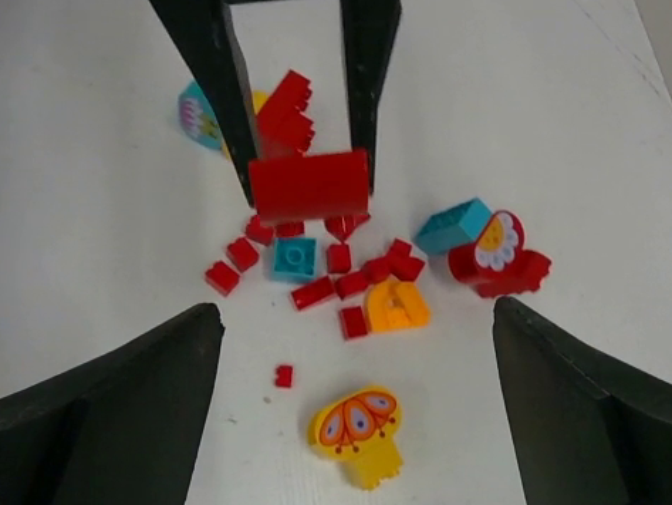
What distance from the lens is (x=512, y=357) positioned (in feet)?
0.42

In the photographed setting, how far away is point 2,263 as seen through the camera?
394 mm

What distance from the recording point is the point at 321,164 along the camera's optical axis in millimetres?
154

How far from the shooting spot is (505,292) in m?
0.44

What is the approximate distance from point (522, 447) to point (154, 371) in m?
0.08

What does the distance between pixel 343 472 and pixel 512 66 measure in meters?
0.44

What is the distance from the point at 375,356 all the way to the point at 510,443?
12.6 cm

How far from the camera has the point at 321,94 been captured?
0.51m

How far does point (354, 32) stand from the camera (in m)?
0.16

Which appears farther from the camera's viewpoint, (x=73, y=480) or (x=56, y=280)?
(x=56, y=280)

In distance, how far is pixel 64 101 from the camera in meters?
0.45

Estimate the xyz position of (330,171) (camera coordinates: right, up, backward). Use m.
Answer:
(-0.001, 0.022, -0.154)

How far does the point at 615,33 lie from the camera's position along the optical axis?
0.64m

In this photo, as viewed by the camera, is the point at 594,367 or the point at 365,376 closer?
the point at 594,367

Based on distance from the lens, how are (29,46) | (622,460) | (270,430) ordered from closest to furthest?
(622,460), (270,430), (29,46)

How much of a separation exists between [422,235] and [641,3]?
1.539 ft

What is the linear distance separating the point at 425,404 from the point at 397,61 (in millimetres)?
323

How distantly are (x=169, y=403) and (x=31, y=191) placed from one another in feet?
1.18

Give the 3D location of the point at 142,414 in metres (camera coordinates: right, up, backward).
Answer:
(-0.035, -0.029, -0.104)

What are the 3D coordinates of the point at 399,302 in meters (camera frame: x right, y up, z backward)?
(0.050, -0.039, -0.439)

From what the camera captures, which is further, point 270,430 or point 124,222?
point 124,222

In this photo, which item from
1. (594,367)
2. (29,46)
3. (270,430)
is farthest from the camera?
(29,46)

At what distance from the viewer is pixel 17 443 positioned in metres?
0.07
